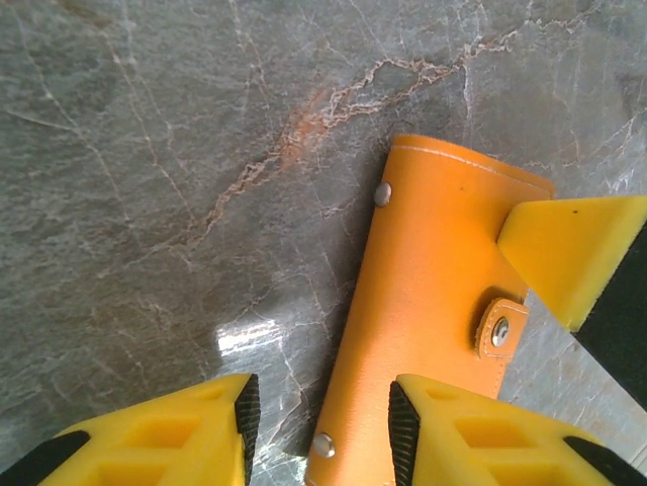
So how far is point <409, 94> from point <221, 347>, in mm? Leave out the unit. 84
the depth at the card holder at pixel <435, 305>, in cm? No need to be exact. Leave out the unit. 11
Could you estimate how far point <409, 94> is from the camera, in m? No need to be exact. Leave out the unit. 0.11
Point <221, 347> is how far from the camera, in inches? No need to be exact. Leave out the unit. 4
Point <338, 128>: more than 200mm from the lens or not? No
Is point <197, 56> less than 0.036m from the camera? No
